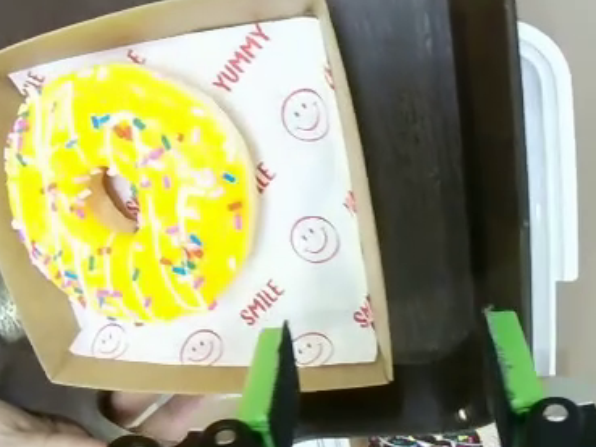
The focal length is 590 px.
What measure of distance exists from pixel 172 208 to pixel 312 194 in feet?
0.137

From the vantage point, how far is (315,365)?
188 millimetres

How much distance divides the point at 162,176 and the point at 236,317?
0.052 m

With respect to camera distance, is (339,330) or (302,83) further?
(339,330)

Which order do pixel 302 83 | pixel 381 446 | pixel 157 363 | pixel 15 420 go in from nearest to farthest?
pixel 302 83 → pixel 157 363 → pixel 15 420 → pixel 381 446

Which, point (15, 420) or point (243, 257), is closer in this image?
point (243, 257)

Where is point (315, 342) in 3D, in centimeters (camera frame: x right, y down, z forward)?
(0.5, 3.8, 18.6)

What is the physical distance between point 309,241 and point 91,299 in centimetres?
7.8

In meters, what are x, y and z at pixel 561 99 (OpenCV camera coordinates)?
(0.162, -0.076, 0.330)

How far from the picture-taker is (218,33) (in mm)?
162

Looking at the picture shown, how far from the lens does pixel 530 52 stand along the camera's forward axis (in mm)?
327

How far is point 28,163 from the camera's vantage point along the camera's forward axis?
0.179 m

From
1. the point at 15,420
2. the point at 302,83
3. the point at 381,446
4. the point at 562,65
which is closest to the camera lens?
the point at 302,83

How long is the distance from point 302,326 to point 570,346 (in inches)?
12.43

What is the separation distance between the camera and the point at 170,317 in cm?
18.4

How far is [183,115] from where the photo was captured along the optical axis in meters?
0.162

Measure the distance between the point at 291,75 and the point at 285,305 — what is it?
0.071m

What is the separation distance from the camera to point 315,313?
0.182 m

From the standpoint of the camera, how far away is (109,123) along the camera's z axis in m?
0.167

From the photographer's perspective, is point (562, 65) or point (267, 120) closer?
point (267, 120)

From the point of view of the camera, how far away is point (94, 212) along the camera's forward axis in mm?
179

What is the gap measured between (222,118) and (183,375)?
0.304ft

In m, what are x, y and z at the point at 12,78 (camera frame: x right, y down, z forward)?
(-0.105, -0.050, 0.191)
